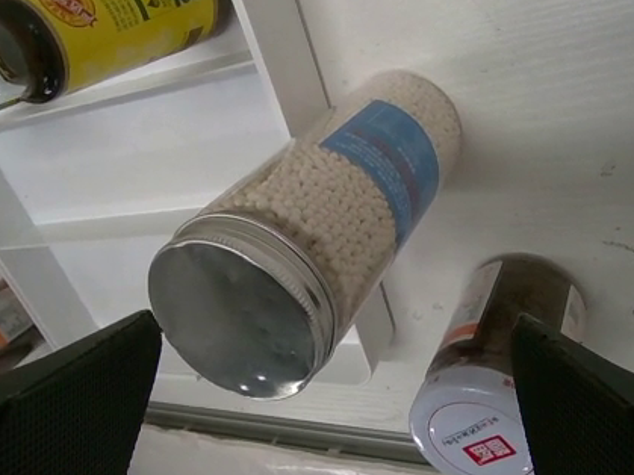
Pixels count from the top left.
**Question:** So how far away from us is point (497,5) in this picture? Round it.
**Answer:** Depth: 23 centimeters.

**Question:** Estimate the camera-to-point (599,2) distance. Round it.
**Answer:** The depth is 22 centimeters.

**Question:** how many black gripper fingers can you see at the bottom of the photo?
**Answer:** two

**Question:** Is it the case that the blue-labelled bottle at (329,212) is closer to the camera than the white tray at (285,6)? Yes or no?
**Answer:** yes

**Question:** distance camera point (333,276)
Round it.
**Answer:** Approximately 17 centimeters.

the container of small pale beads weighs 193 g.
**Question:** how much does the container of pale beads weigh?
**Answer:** it weighs 193 g.

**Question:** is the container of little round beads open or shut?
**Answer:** it's shut, with its lid on.

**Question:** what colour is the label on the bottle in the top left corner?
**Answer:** mostly yellow

